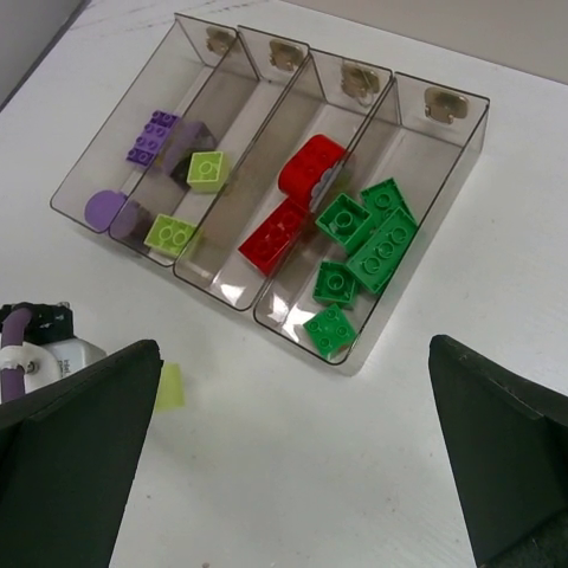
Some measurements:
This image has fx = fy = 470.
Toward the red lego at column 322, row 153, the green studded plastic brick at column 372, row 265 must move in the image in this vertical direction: up.
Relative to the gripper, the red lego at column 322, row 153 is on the right.
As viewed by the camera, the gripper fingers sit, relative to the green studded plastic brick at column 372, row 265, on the left.
